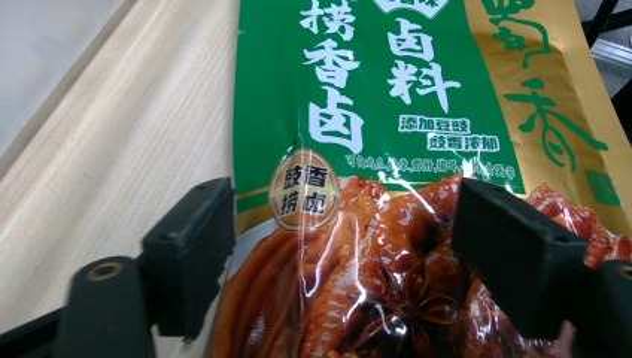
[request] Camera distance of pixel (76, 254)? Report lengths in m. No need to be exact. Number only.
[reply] 0.10
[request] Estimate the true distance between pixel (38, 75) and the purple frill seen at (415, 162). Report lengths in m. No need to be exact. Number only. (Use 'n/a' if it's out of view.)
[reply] n/a
